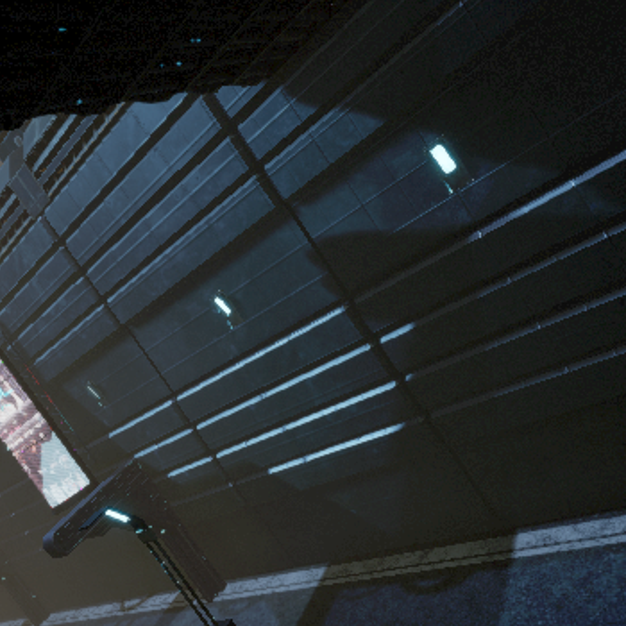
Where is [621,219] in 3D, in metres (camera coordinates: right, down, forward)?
(4.59, -1.39, 9.77)

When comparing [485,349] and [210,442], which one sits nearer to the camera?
[485,349]

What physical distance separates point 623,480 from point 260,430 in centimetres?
743

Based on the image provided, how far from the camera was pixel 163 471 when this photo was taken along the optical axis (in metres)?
16.3

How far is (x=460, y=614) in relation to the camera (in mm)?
11161

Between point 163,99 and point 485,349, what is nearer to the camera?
point 163,99

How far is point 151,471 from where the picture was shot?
1647 cm

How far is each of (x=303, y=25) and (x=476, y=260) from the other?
4795 mm

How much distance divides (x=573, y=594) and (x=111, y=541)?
14.7 meters

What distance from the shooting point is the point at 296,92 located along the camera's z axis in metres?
10.6

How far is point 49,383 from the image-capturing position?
55.6 feet

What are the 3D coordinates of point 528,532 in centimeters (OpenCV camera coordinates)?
(428, 452, 1235)

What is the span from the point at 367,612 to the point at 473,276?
24.9 ft

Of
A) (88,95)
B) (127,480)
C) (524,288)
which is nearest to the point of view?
(88,95)

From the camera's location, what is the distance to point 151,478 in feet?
55.6

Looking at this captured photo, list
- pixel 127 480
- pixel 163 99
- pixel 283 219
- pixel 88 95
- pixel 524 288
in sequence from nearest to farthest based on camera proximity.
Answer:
pixel 88 95 < pixel 163 99 < pixel 524 288 < pixel 283 219 < pixel 127 480

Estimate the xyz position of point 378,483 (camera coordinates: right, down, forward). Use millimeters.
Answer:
(1431, 4015, 13574)

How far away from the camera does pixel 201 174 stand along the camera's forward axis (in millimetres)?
11944

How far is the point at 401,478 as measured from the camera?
43.5 ft

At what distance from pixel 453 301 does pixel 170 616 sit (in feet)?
44.4

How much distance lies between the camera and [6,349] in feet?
56.3

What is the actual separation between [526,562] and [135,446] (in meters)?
10.5

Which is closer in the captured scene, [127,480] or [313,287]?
[313,287]
